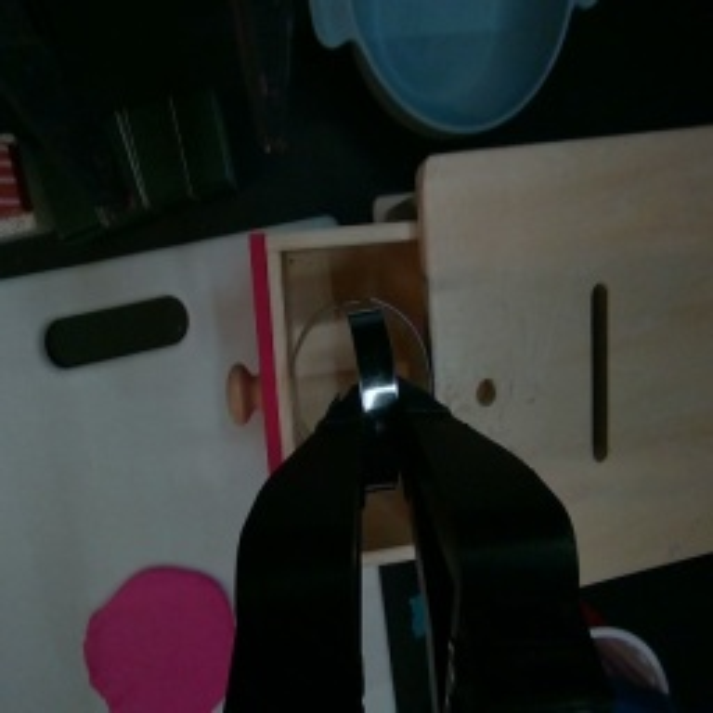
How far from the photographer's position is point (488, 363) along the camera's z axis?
205 mm

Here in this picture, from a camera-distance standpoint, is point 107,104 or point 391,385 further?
point 107,104

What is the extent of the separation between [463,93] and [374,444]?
0.250m

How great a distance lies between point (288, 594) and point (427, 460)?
0.115ft

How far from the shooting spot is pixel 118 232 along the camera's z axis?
0.895 feet

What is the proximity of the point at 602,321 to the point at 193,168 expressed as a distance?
0.234 meters

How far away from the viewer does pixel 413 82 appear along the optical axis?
0.299m

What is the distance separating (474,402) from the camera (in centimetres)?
20.5

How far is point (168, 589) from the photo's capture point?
11.53 inches

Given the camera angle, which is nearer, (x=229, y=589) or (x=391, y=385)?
(x=391, y=385)

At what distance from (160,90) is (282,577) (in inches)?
11.08

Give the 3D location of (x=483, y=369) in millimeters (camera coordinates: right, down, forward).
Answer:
(61, 4, 205)

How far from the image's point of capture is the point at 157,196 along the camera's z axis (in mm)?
255

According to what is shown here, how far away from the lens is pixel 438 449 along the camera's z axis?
94 mm

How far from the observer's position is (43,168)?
0.791 ft

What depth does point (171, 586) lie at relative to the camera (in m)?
0.293

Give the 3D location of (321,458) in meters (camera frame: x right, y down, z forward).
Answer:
(-0.007, 0.016, 0.093)

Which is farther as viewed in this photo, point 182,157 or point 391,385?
point 182,157

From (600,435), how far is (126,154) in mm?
284

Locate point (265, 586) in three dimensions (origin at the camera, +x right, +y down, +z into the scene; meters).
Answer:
(-0.014, 0.028, 0.070)
